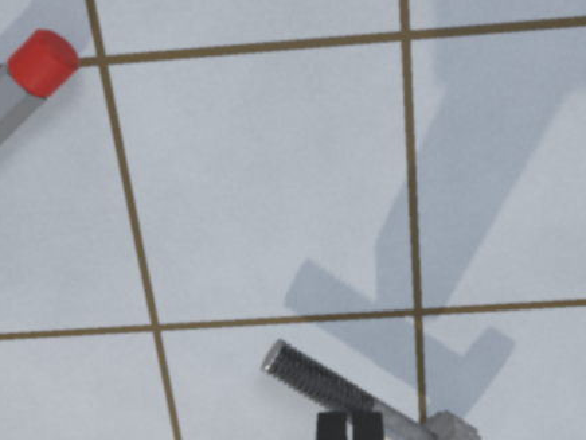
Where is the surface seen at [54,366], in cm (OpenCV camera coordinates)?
(-5.4, 3.3, 15.5)

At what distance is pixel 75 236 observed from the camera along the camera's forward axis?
0.468 feet

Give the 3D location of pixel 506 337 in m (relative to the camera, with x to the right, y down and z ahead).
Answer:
(0.046, 0.025, 0.141)

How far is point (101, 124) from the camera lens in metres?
0.134

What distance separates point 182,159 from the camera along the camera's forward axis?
0.135 m

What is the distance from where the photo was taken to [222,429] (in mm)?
156

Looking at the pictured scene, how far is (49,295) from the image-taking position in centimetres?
14.8

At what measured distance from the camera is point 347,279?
14.0 centimetres

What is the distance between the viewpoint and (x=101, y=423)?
15.9 centimetres

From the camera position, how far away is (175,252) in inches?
5.59

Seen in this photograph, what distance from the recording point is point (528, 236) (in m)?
0.133

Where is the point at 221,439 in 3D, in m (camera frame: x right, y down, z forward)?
(-0.017, 0.052, 0.157)
